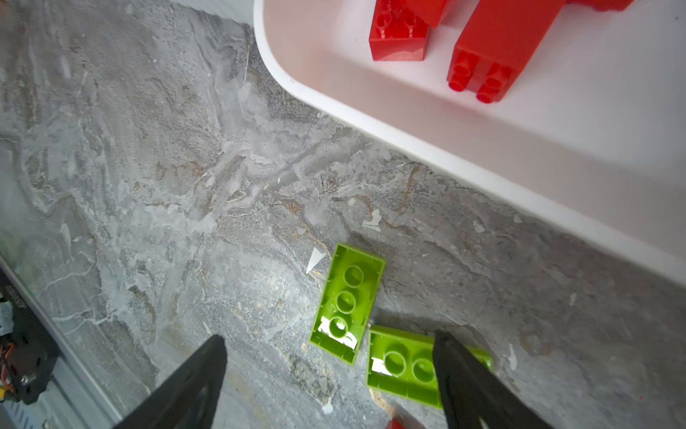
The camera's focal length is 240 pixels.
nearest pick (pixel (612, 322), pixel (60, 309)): Pixel (612, 322)
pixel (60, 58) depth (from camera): 29.3 cm
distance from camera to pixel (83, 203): 26.3 cm
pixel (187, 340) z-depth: 20.6 cm
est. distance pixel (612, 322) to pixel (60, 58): 55.2 cm
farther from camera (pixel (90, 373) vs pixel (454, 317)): Pixel (90, 373)
